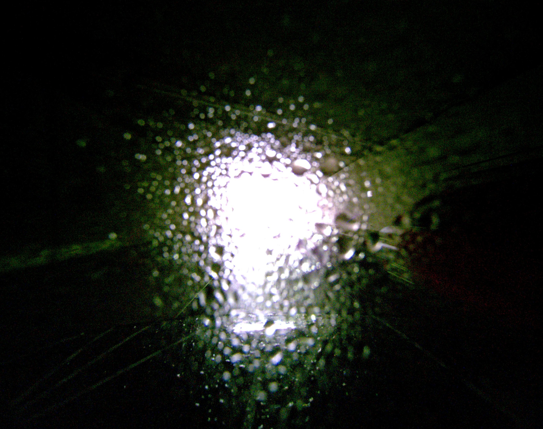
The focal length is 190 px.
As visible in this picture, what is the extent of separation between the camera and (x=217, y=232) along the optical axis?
16.5 meters

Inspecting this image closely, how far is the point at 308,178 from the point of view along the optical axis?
27194 mm

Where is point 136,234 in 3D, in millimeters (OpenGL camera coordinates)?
(-6492, -846, -9120)

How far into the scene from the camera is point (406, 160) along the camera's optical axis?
10.6 metres

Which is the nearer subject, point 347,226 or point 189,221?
point 189,221

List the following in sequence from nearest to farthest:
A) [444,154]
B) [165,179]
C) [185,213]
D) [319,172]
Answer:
[444,154], [165,179], [185,213], [319,172]

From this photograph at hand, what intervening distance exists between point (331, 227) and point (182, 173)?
1510 cm

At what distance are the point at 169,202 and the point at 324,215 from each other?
21249 mm

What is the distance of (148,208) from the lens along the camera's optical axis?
32.6 feet

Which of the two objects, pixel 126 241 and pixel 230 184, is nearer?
pixel 126 241

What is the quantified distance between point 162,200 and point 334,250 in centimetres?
993

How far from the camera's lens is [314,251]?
8.29 metres

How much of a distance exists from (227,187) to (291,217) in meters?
39.5

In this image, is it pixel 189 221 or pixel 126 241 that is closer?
pixel 126 241

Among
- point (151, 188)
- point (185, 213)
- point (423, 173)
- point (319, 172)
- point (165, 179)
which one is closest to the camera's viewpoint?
point (423, 173)

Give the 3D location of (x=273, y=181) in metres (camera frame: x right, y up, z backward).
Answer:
(0.11, 5.23, -28.39)

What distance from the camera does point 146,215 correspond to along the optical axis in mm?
9817

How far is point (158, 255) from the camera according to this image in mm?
7405

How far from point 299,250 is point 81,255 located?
7995mm

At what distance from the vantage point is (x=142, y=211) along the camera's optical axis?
949 cm

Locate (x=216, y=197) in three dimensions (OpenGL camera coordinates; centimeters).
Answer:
(-646, 221, -2180)

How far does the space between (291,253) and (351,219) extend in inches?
483

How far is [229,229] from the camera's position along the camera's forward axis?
19.9m
